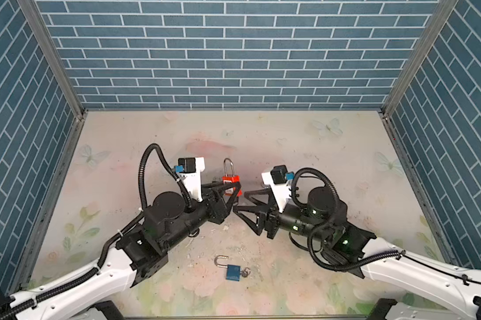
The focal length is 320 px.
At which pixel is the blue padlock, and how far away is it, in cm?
(233, 272), 84.2 cm
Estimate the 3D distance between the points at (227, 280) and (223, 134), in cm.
50.5
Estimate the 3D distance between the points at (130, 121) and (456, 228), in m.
1.099
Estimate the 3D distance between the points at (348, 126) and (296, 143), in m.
0.232
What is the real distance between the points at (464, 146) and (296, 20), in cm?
58.6
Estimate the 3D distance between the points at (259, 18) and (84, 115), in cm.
74.0
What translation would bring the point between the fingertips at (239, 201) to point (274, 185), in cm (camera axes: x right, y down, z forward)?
6.8, -4.8, -7.5
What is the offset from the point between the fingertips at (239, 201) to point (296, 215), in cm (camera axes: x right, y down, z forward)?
11.5, 1.6, -7.1
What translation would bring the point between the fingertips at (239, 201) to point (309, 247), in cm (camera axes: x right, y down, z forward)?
13.3, 7.1, -10.4
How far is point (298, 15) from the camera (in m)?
0.975
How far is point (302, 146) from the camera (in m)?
1.136
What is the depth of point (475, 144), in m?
0.842
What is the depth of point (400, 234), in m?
0.924
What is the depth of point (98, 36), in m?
1.030
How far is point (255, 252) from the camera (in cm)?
89.4
